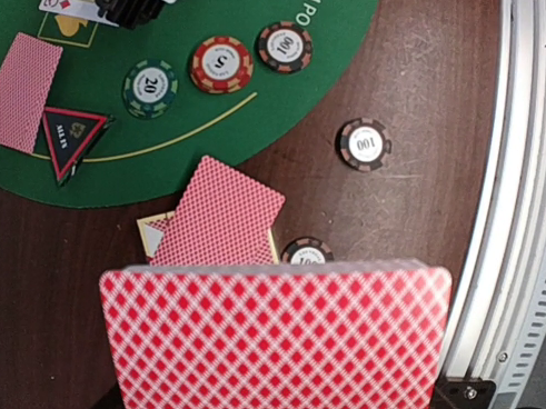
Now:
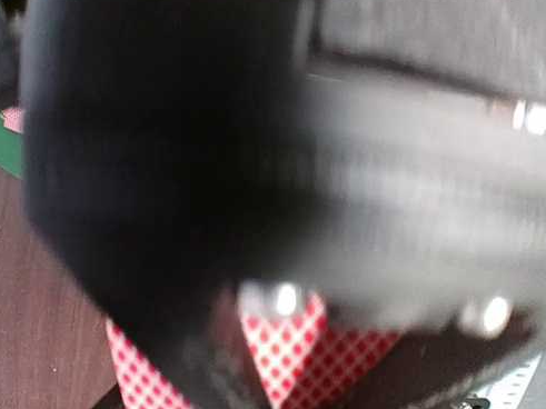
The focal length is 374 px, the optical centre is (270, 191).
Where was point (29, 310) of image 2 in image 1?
[23, 319]
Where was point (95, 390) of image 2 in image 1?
[92, 394]
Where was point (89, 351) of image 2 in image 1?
[84, 357]
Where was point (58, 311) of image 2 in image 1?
[51, 319]
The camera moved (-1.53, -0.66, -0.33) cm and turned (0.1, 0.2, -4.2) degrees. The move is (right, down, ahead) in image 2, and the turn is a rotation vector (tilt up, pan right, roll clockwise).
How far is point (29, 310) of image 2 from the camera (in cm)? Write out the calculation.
Same point in image 1: (23, 319)
Lens distortion: too large to triangulate
Estimated depth ≈ 27.1 cm
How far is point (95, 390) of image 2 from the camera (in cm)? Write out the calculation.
Same point in image 1: (92, 394)
Lens distortion: too large to triangulate
Estimated depth ≈ 27.6 cm
